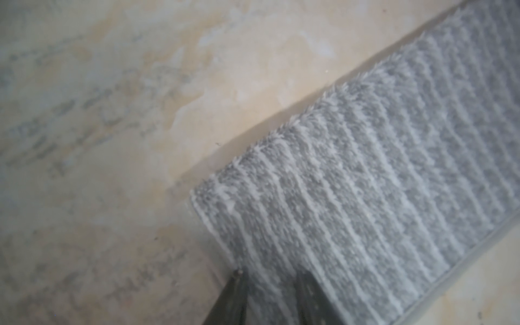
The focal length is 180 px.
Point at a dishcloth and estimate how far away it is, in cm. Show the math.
Position in the image: (366, 196)
Opposite edges: (334, 86), (461, 260)
Span in pixels = √((461 - 334)² + (260 - 86)²) = 215 px
True span ≈ 12.0 cm
Distance = focal length · true span / span in pixels = 180 · 12.0 / 215 = 10.0 cm
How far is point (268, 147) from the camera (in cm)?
9.5
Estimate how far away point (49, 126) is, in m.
0.088
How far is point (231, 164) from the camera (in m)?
0.094
